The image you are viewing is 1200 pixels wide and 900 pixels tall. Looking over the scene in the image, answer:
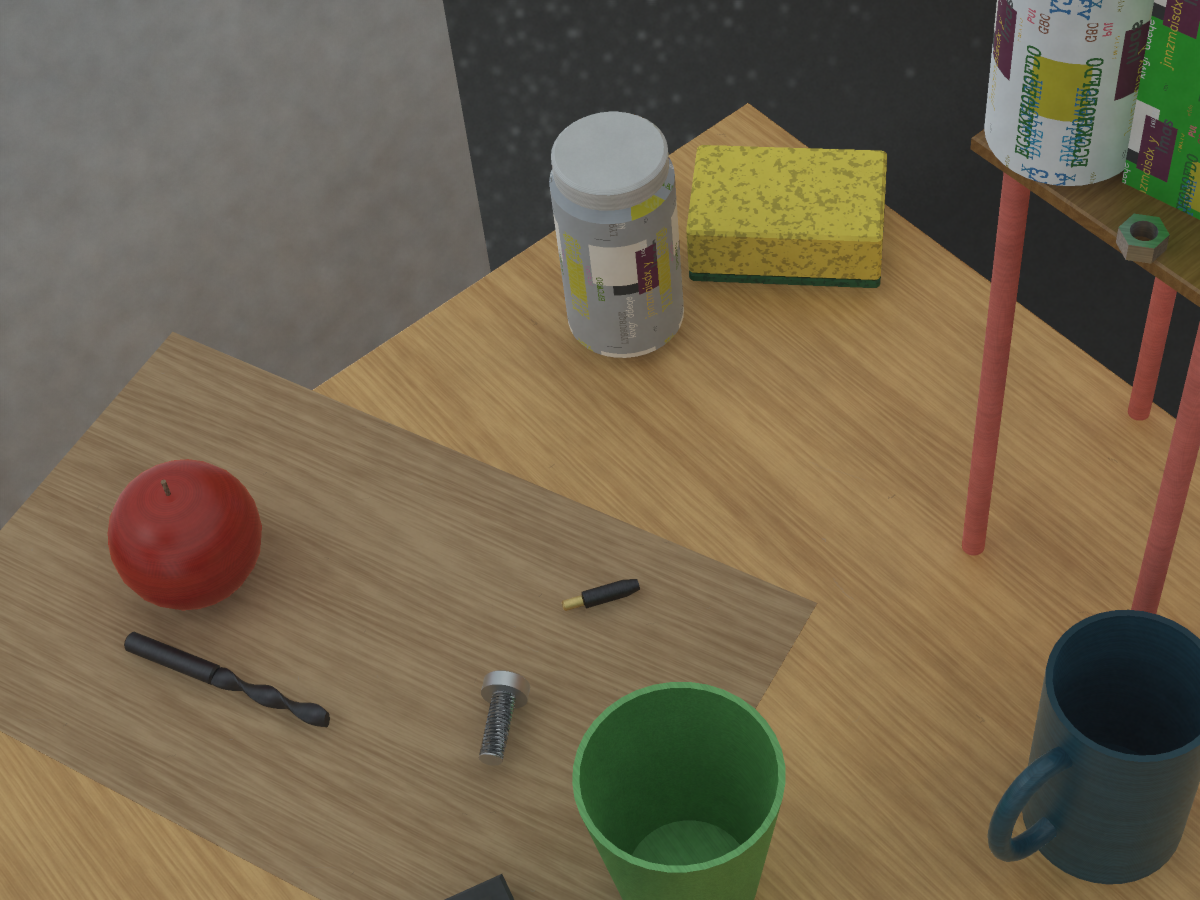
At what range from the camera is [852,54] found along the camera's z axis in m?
2.151

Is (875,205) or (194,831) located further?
(875,205)

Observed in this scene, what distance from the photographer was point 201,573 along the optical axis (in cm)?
99.9

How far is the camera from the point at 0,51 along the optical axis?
1297 mm

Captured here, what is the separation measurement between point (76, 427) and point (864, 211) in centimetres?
69.8

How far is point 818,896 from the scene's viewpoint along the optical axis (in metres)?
0.924

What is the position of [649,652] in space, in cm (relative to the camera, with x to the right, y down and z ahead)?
(2.4, 9.9, 100.8)

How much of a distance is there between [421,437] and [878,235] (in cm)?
26.9

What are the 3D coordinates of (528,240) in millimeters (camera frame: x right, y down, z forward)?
(-71, -207, 2026)

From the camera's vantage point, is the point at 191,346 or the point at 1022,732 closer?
the point at 1022,732

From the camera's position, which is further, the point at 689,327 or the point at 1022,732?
the point at 689,327

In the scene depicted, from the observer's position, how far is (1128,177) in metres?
0.778

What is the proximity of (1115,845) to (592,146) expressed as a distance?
0.423 metres

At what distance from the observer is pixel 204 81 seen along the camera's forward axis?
1.424m

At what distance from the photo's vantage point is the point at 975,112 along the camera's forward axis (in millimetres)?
2086

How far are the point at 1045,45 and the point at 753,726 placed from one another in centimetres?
31.1

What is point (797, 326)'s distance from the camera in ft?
3.696
